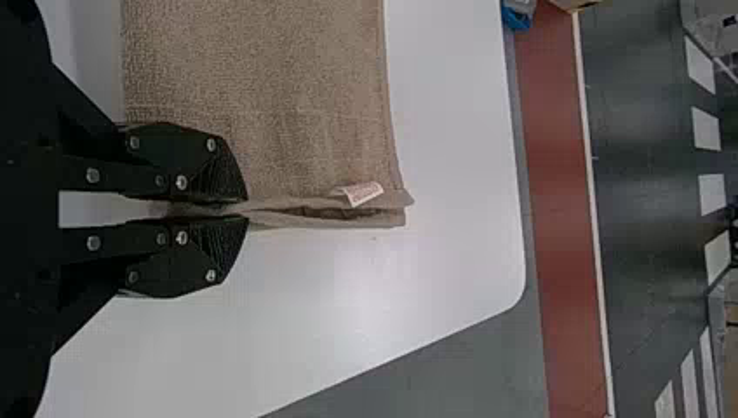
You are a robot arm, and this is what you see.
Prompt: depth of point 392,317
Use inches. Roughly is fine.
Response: 12 inches

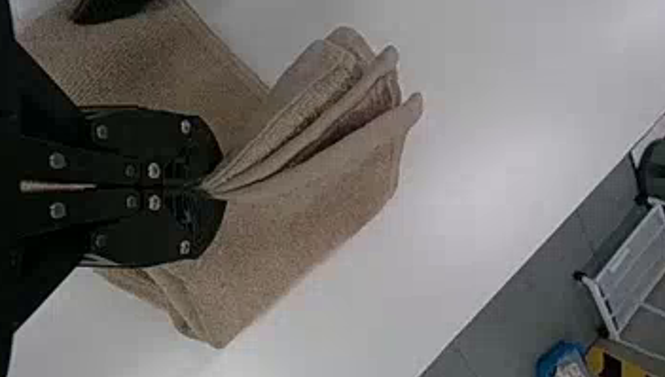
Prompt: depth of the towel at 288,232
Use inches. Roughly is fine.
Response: 12 inches

